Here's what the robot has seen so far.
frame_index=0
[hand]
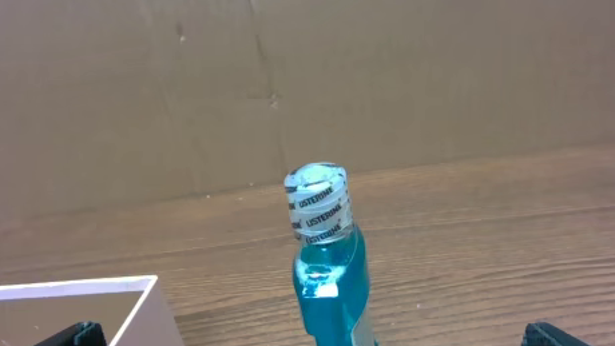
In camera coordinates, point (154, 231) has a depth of 57.4 centimetres.
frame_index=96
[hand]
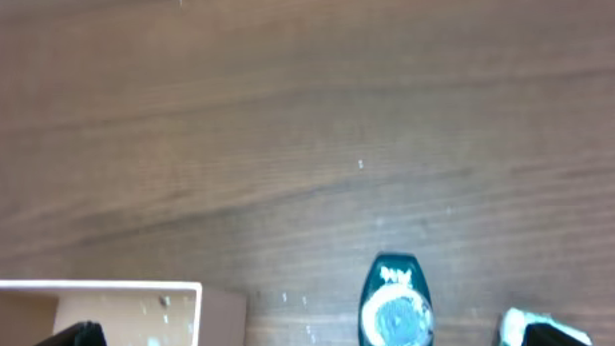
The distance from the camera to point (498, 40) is 41.7 centimetres.
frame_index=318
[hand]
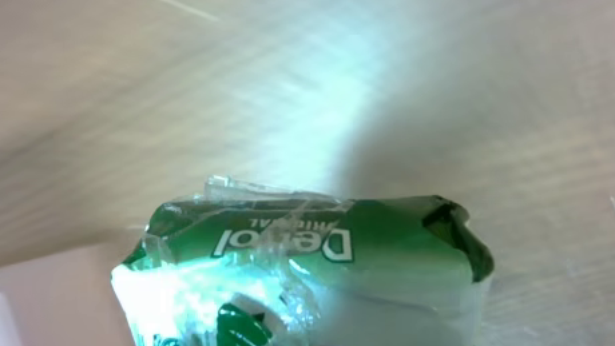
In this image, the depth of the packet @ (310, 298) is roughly 5.8 centimetres.
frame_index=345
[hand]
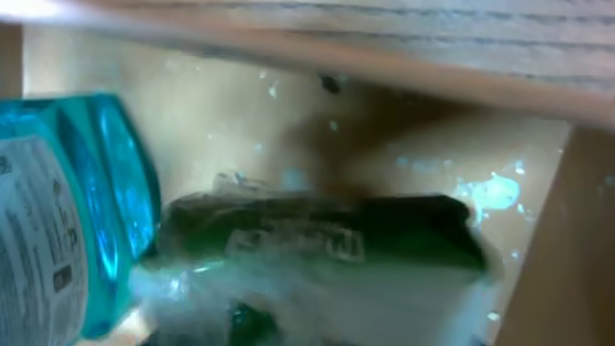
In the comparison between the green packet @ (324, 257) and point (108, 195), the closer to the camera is the green packet @ (324, 257).
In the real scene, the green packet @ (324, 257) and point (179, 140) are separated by 10.3 centimetres, point to point.
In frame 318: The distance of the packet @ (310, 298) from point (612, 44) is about 26.0 centimetres.
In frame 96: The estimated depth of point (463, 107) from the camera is 39.9 centimetres.
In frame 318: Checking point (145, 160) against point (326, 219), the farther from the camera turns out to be point (145, 160).
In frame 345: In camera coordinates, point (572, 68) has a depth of 13.1 centimetres.
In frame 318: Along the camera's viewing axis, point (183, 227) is 7.0 centimetres out.
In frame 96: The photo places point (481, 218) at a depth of 36.1 centimetres.
